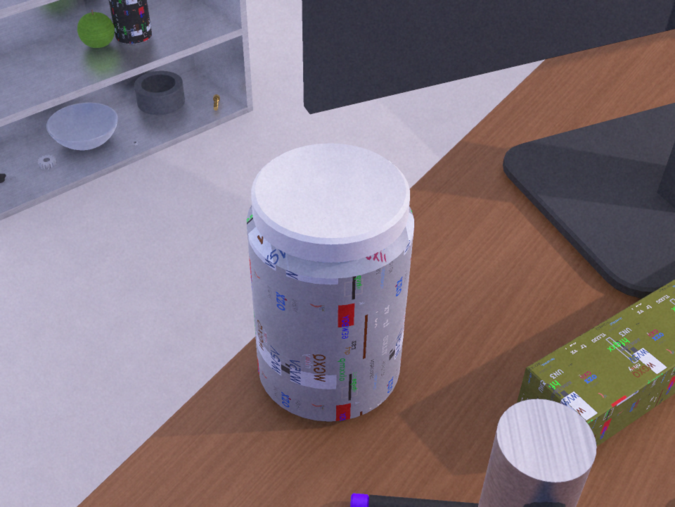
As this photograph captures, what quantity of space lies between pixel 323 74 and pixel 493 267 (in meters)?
0.203

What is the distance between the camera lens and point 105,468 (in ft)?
4.005

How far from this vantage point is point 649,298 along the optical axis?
0.485 meters

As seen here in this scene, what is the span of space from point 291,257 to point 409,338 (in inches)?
5.83

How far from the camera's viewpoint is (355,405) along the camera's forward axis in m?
0.450

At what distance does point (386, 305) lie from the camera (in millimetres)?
409

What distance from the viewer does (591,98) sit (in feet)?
2.320

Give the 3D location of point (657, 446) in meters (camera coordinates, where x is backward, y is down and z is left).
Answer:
(-0.454, 0.104, -0.173)

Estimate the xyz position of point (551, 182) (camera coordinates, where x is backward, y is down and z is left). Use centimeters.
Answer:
(-60.6, -5.1, -15.5)

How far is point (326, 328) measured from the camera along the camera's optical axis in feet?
1.327

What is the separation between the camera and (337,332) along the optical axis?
407 millimetres

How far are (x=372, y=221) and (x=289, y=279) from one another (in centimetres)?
4.7

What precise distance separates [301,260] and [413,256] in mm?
190

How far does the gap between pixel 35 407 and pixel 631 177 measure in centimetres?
101.2

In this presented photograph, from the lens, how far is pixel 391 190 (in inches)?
15.62

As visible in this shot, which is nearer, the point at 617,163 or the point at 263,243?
the point at 263,243

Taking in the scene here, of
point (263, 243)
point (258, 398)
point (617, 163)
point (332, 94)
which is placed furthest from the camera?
point (617, 163)

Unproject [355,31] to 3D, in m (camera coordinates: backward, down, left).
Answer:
(-0.408, -0.108, -0.009)

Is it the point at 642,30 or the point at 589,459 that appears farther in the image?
the point at 642,30

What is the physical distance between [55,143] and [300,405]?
1485 mm

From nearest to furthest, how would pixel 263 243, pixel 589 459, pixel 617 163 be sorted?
pixel 589 459, pixel 263 243, pixel 617 163

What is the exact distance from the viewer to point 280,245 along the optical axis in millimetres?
382
